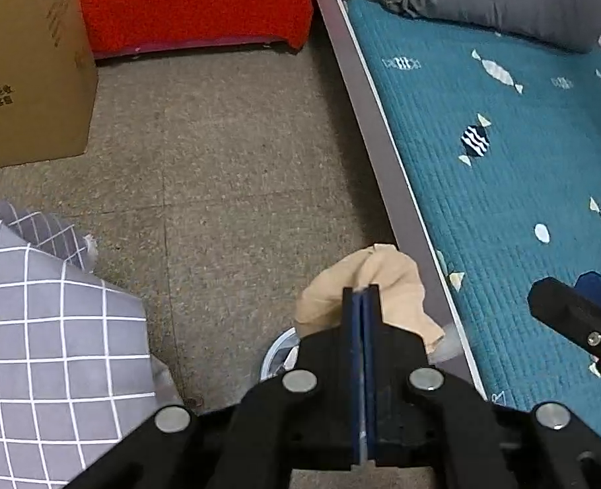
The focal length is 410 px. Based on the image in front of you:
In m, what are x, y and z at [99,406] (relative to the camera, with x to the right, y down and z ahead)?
(-0.158, 0.128, 0.269)

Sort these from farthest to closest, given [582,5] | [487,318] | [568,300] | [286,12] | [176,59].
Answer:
[176,59]
[286,12]
[582,5]
[487,318]
[568,300]

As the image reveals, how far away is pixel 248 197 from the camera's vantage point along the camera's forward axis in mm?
1151

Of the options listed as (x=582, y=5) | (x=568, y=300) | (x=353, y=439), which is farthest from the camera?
(x=582, y=5)

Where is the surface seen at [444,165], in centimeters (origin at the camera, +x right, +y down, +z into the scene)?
(28.2, -15.3, 75.2)

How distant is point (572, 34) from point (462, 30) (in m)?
0.409

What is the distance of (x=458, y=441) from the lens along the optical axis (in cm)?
6.3

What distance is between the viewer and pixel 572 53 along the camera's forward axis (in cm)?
103.2

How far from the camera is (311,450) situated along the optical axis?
7.2cm

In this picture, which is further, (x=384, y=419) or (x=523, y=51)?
(x=523, y=51)

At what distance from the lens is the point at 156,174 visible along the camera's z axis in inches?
44.89

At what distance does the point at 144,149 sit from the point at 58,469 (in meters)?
1.078

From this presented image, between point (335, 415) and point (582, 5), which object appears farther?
point (582, 5)

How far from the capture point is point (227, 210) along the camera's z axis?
3.697 ft

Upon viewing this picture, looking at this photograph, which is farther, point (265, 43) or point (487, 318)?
point (265, 43)

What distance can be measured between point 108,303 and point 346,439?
0.296 metres

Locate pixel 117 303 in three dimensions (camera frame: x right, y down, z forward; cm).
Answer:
(-15.7, 5.3, 32.0)

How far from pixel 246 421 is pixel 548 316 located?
0.122 m

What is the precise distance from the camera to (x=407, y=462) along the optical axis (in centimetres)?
7.2

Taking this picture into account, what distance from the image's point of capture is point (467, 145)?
0.783m

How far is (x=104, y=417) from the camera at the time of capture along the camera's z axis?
0.266m

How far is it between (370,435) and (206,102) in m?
1.337

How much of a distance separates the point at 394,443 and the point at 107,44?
4.757ft
